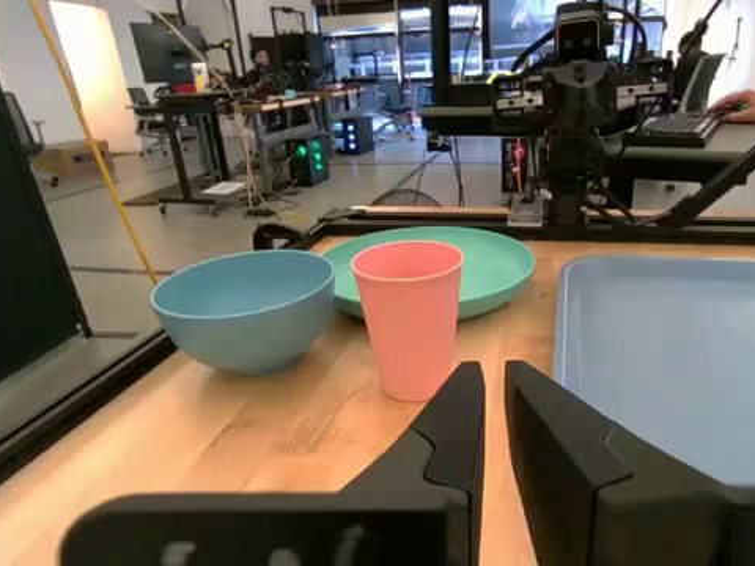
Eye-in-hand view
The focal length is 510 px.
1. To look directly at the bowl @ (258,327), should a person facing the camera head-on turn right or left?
Right.
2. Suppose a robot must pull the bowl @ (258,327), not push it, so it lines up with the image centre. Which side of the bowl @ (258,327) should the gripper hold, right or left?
Right.
